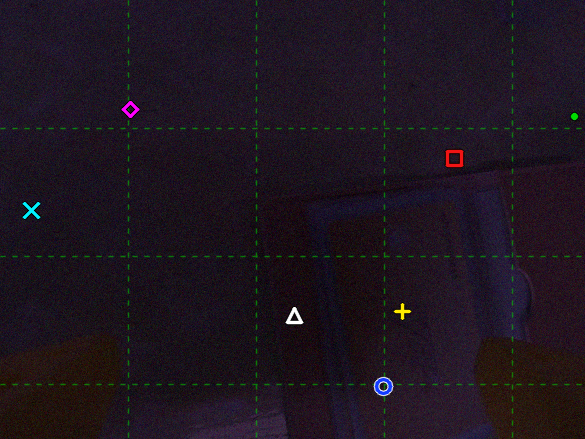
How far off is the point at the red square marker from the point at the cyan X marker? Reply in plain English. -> Straight-line distance, the point at the cyan X marker to the point at the red square marker: 16 centimetres.
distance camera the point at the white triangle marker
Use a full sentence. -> Along the camera's viewing axis, the point at the white triangle marker is 13 centimetres out.
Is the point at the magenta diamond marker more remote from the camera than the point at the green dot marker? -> no
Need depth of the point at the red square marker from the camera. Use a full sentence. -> In camera coordinates, the point at the red square marker has a depth of 15 centimetres.
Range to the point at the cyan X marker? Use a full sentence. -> The depth of the point at the cyan X marker is 11 centimetres.
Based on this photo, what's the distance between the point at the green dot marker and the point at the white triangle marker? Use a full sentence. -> The actual distance between the point at the green dot marker and the point at the white triangle marker is close to 17 centimetres.
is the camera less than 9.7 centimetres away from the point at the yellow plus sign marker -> no
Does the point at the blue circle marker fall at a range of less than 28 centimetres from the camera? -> yes
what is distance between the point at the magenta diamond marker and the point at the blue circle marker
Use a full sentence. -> The real-world distance between the point at the magenta diamond marker and the point at the blue circle marker is approximately 13 centimetres.
